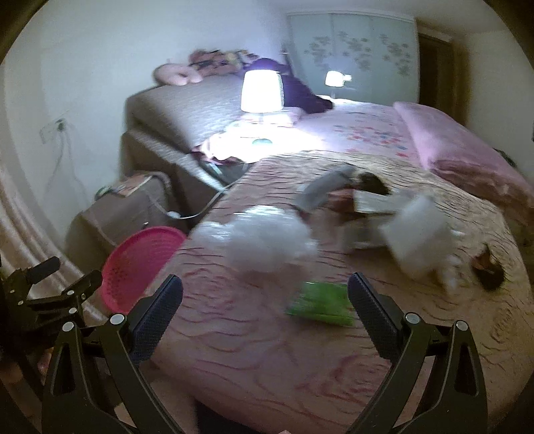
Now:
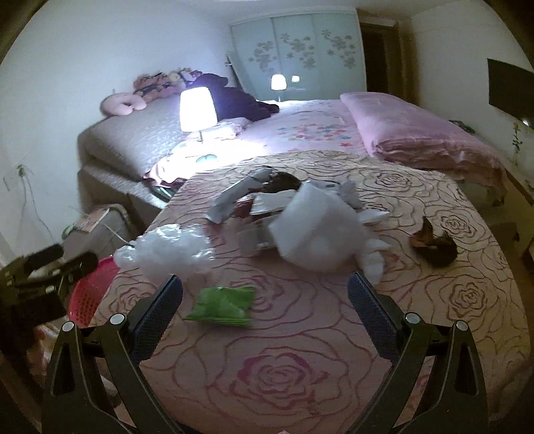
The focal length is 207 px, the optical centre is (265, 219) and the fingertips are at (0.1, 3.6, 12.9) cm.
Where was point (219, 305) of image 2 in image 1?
[327, 301]
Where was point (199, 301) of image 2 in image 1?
[304, 296]
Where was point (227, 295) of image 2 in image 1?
[331, 291]
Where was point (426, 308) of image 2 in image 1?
[478, 324]
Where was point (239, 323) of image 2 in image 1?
[343, 321]
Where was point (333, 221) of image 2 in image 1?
[439, 234]
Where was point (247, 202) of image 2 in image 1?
[345, 197]
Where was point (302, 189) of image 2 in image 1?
[417, 197]
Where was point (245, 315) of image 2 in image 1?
[348, 313]
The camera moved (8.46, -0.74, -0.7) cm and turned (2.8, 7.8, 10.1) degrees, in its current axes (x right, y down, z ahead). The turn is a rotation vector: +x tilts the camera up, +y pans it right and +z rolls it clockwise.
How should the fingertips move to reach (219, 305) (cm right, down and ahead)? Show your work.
Same point in image 1: (327, 301)
Lens distortion: too large to triangulate
Depth by eye ≈ 17.3 cm
Right of the camera ≈ -4.2 cm
Down from the camera ≈ 7.8 cm
Offset = (right, down, depth) - fingertips = (-4.2, 7.8, 17.3) - (0.1, 3.6, 12.9) = (-4.3, 4.2, 4.4) cm
Is that point where the fingertips would close? no
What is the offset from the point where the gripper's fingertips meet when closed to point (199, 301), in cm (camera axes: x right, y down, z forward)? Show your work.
Same point in image 1: (304, 296)
Lens distortion: too large to triangulate
Depth by eye ≈ 17.6 cm
Right of the camera ≈ -6.2 cm
Down from the camera ≈ 7.7 cm
Offset = (right, down, depth) - fingertips = (-6.2, 7.7, 17.6) - (0.1, 3.6, 12.9) = (-6.3, 4.1, 4.7) cm
Is that point where the fingertips would close? no
